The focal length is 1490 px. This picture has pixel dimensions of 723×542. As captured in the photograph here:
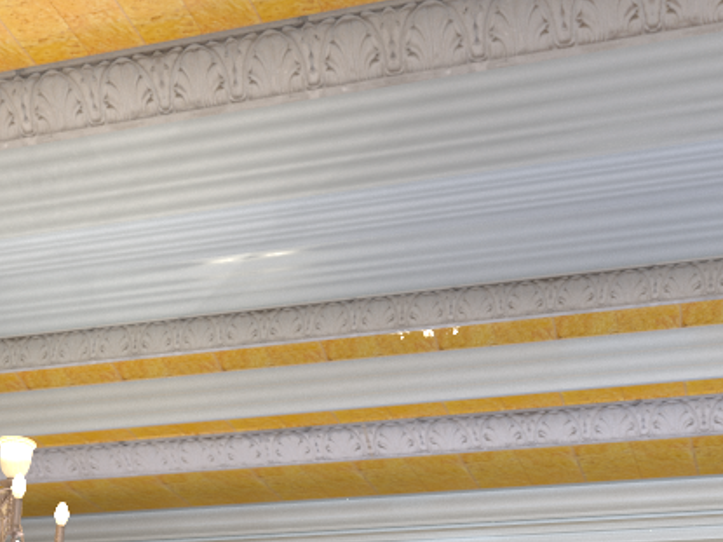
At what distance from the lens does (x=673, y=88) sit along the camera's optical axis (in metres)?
5.20

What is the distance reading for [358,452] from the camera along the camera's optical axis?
19.8 feet

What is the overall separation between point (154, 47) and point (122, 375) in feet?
4.23

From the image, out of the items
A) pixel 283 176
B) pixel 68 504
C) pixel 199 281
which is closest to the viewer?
pixel 283 176

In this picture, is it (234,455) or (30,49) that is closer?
(30,49)

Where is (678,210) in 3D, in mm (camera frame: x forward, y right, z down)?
(5470, 1079, -182)

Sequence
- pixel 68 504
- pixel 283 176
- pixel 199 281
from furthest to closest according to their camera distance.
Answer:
pixel 68 504, pixel 199 281, pixel 283 176

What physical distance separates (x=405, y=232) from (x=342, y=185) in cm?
34

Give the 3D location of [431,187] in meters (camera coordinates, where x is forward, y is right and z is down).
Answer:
(5.48, 0.24, -0.27)

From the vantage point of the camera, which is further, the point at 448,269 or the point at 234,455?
the point at 234,455

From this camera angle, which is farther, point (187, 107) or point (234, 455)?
point (234, 455)

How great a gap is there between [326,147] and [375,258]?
1.60ft

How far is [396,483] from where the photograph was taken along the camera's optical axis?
631 centimetres

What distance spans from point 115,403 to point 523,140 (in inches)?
77.1

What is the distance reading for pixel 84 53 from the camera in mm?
5683

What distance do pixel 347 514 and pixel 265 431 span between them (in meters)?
0.70

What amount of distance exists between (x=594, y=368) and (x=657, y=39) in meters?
1.13

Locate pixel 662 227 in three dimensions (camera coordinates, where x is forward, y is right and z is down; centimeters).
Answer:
(550, 104, -13)

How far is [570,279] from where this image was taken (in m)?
5.61

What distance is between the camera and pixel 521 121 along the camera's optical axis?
17.5ft

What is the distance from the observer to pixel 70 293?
610cm

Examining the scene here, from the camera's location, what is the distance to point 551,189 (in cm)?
547

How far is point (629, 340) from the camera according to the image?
5607mm
